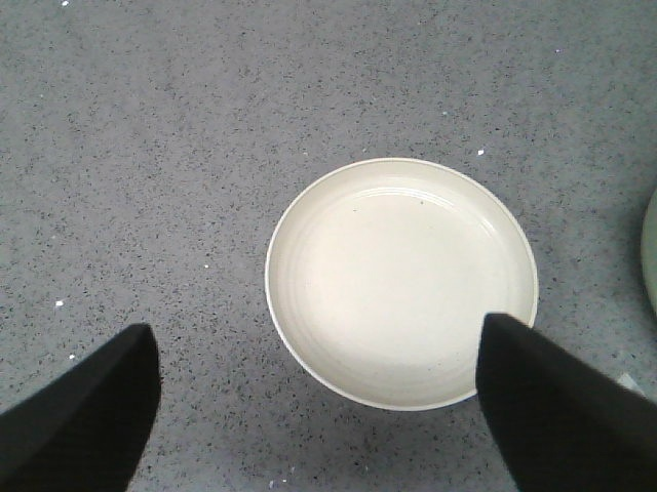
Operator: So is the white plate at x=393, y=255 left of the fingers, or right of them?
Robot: right
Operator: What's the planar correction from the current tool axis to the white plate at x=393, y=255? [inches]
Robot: right: 2.5 in; down: 3.8 in
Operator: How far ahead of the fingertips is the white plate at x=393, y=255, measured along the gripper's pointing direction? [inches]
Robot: 10.0 in
